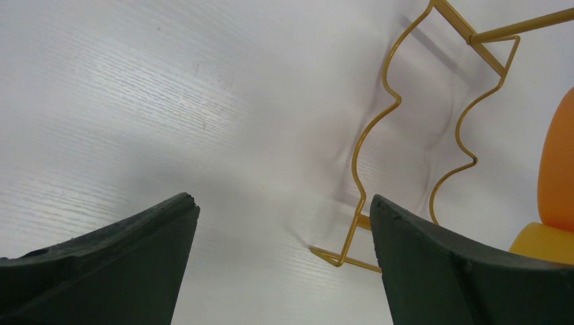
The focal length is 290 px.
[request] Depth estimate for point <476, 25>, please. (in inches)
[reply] Looks like 15.6 inches.
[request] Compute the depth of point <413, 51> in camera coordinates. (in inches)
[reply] It's about 13.8 inches away.
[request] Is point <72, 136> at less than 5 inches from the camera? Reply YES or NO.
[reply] NO
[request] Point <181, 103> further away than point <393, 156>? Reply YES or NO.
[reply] NO
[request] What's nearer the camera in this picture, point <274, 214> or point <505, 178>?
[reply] Point <274, 214>, by the look of it.
